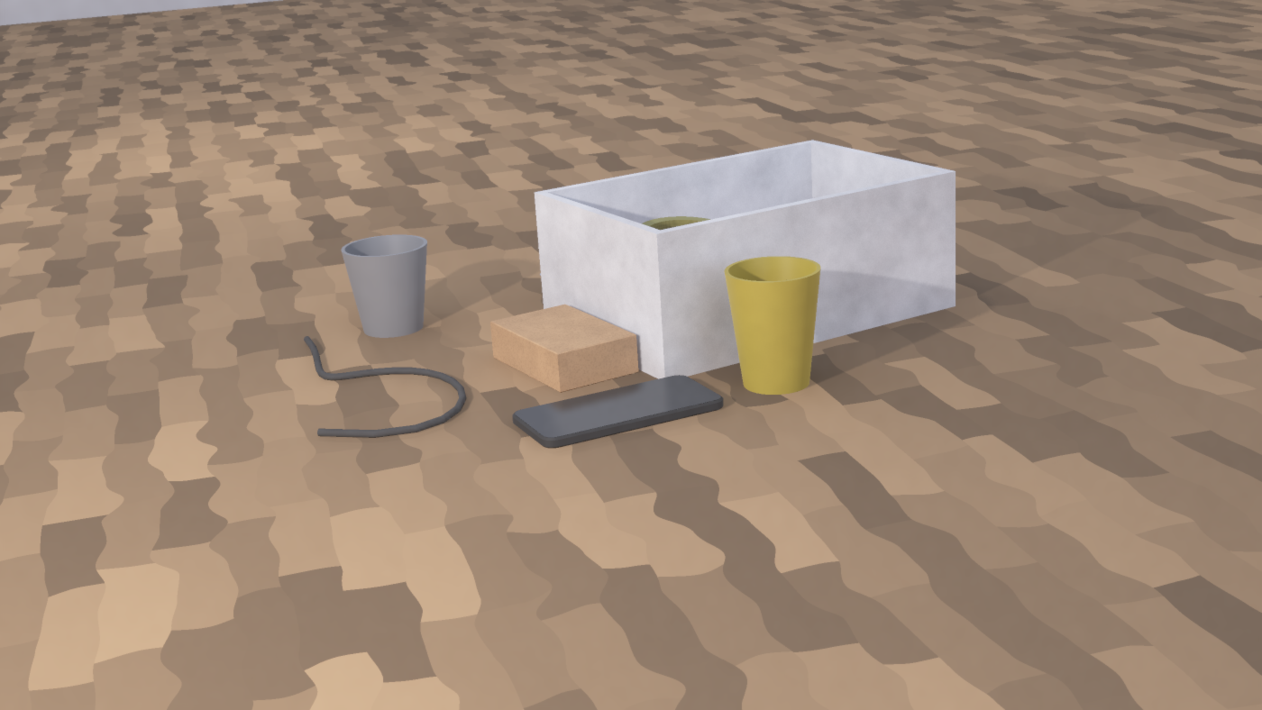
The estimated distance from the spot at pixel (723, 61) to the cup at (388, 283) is 5.1 ft.
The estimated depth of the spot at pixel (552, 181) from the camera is 6.6 ft.
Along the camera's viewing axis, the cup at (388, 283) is 4.6 ft out.
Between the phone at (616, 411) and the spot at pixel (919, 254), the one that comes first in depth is the phone at (616, 411).
